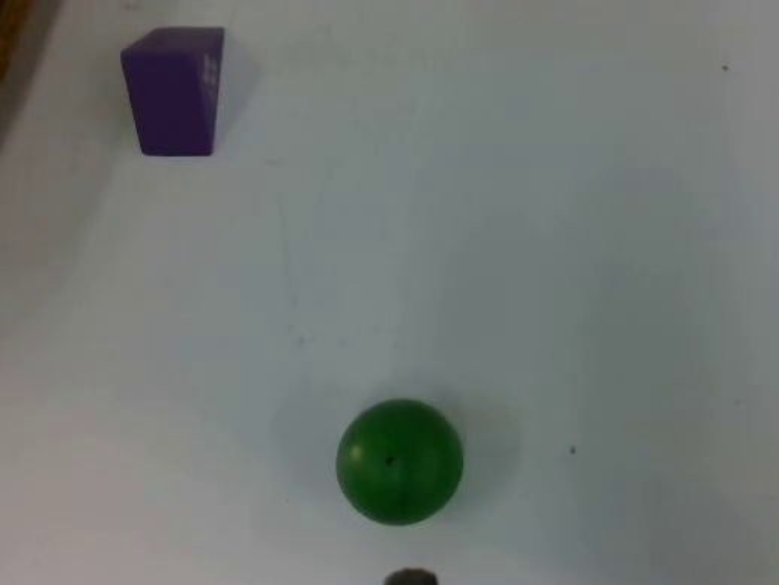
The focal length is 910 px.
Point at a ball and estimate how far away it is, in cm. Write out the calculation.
Location: (400, 462)
Edges: (354, 508), (446, 416)
Apparent size = √((446 - 354)² + (508 - 416)²) = 130 px
Actual size ≈ 4.5 cm
Distance from the camera = focal length × actual size / apparent size = 910 × 4.5 / 130 = 31.5 cm
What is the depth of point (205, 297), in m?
0.366
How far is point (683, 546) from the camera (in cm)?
33.5
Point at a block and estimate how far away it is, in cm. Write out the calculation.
Location: (175, 87)
Edges: (128, 92), (218, 92)
Apparent size = 218 - 128 = 90 px
Actual size ≈ 3.4 cm
Distance from the camera = focal length × actual size / apparent size = 910 × 3.4 / 90 = 34.4 cm
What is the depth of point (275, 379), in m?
0.357
